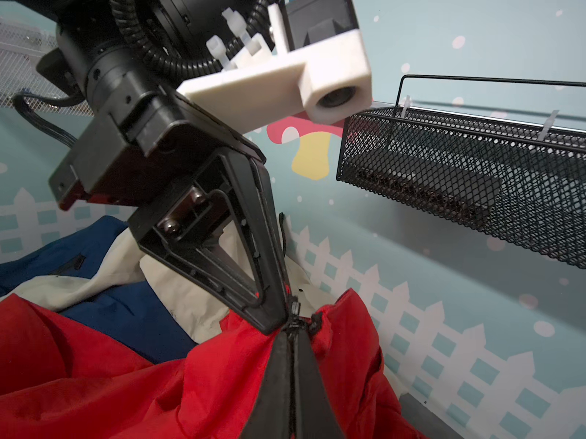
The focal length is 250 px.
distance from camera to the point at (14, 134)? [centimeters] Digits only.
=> 46.2
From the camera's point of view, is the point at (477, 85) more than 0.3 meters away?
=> Yes.
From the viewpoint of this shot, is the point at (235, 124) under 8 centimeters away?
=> No.
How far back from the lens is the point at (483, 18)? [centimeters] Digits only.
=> 34.6
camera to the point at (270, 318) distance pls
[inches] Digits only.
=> 4.6
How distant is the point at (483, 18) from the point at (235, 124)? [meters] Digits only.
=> 0.432
